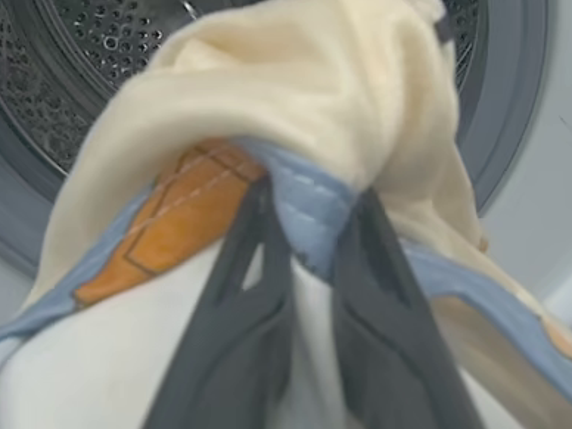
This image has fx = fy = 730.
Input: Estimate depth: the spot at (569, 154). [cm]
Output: I'd say 36 centimetres.
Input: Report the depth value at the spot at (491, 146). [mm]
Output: About 358 millimetres from the camera.
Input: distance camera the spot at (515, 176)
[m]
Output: I'd say 0.37 metres.
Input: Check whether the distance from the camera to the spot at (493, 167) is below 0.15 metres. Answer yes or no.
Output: No
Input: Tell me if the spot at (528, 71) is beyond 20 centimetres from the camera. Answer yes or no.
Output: Yes
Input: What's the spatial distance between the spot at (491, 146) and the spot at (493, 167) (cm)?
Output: Somewhere around 1 centimetre.
